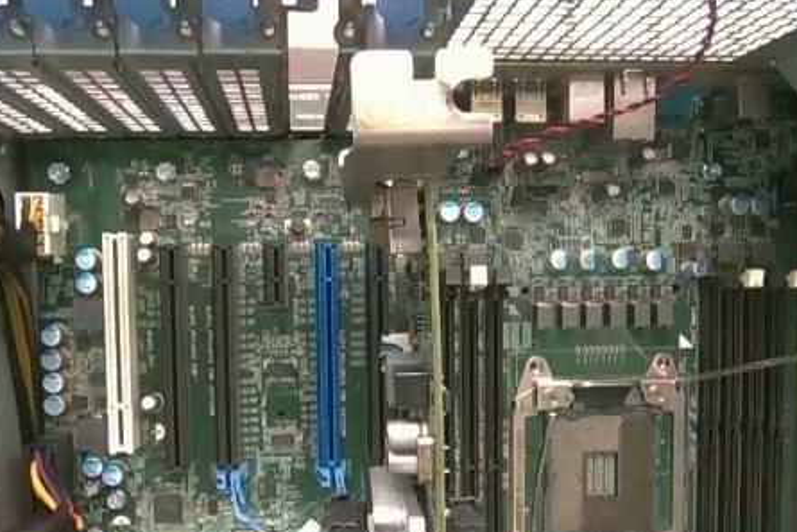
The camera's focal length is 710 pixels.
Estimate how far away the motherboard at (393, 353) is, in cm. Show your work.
Physical size ≈ 27.2 cm
Edge pixels: (44, 381), (699, 329)
Size in the image = √((699 - 44)² + (381 - 329)²) = 657 px
Distance from the camera = focal length · physical size / size in the image = 710 · 27.2 / 657 = 29.4 cm
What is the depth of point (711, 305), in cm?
30.0
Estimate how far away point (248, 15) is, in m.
0.169
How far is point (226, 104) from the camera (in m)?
0.231
